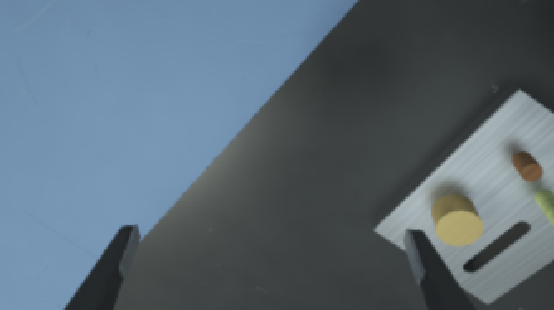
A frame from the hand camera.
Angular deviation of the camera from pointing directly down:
29°
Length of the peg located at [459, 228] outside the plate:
15 millimeters
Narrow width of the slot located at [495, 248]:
8 millimeters
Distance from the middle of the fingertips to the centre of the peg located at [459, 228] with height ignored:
89 millimeters
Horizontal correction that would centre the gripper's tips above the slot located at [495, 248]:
121 millimeters
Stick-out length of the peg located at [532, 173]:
13 millimeters
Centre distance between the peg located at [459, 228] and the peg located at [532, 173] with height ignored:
41 millimeters
